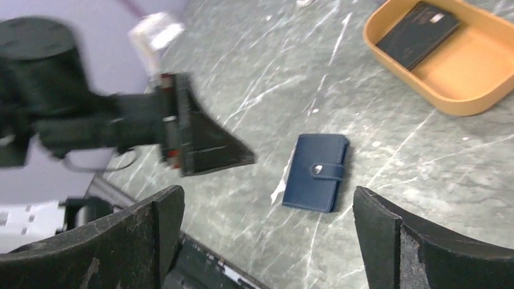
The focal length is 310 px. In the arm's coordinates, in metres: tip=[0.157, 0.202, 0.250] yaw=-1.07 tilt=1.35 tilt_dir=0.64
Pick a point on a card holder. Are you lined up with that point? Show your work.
Card holder: pixel (317, 172)
Going straight down, the gripper lands at: (392, 255)
Offset right in the picture ≈ -0.072 m
Offset up in the picture ≈ 0.106 m
Picture right, in the arm's axes = (cos(yaw), sin(yaw)) = (cos(-1.07), sin(-1.07)) = (0.480, -0.877)
Picture up, in the arm's axes = (-sin(yaw), cos(yaw)) = (0.877, 0.480)
Move = offset right × picture right + offset up × picture up = -0.072 × (0.480, -0.877) + 0.106 × (0.877, 0.480) = (0.058, 0.114) m
New position = tip + move = (0.157, 0.202) + (0.058, 0.114) = (0.215, 0.316) m
Length of the move = √(0.058² + 0.114²) = 0.128 m
Lined up (within 0.02 m)? 0.128 ≥ 0.02, so no
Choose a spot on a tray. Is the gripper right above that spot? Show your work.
Tray: pixel (473, 70)
Going straight down, the gripper lands at: (392, 255)
Offset right in the picture ≈ 0.125 m
Offset up in the picture ≈ 0.197 m
Picture right, in the arm's axes = (cos(yaw), sin(yaw)) = (cos(-1.07), sin(-1.07)) = (0.480, -0.877)
Picture up, in the arm's axes = (-sin(yaw), cos(yaw)) = (0.877, 0.480)
Move = offset right × picture right + offset up × picture up = 0.125 × (0.480, -0.877) + 0.197 × (0.877, 0.480) = (0.233, -0.015) m
New position = tip + move = (0.157, 0.202) + (0.233, -0.015) = (0.390, 0.187) m
Length of the move = √(0.233² + (-0.015)²) = 0.233 m
Lined up (within 0.02 m)? 0.233 ≥ 0.02, so no
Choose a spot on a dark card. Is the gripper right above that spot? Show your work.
Dark card: pixel (429, 24)
Going straight down, the gripper lands at: (392, 255)
Offset right in the picture ≈ 0.095 m
Offset up in the picture ≈ 0.266 m
Picture right, in the arm's axes = (cos(yaw), sin(yaw)) = (cos(-1.07), sin(-1.07)) = (0.480, -0.877)
Picture up, in the arm's axes = (-sin(yaw), cos(yaw)) = (0.877, 0.480)
Move = offset right × picture right + offset up × picture up = 0.095 × (0.480, -0.877) + 0.266 × (0.877, 0.480) = (0.279, 0.044) m
New position = tip + move = (0.157, 0.202) + (0.279, 0.044) = (0.436, 0.246) m
Length of the move = √(0.279² + 0.044²) = 0.282 m
Lined up (within 0.02 m)? 0.282 ≥ 0.02, so no
